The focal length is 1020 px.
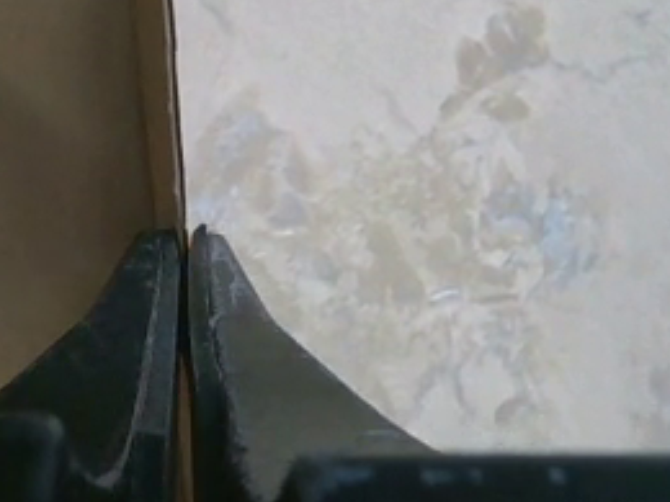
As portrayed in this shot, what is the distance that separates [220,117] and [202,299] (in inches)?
8.25

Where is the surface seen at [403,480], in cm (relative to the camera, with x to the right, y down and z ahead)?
(0.2, 0.7, 3.4)

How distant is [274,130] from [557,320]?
170 millimetres

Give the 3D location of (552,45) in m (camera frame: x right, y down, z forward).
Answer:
(0.089, -0.086, 0.429)

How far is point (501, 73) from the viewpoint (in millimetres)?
407

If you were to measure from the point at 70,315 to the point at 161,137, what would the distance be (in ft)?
0.125

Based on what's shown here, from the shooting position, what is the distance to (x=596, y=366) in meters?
0.463

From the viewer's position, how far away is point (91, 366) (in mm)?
92

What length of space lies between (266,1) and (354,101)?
0.166ft

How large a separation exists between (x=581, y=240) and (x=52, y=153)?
0.322 meters

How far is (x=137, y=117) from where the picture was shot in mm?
163

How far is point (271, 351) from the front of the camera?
9.9 cm

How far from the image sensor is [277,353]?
98mm

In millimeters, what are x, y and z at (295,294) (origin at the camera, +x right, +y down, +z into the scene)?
(-14, 14, 343)

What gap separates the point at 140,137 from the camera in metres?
0.164

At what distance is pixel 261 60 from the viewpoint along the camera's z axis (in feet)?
1.068

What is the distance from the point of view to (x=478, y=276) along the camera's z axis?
406 mm
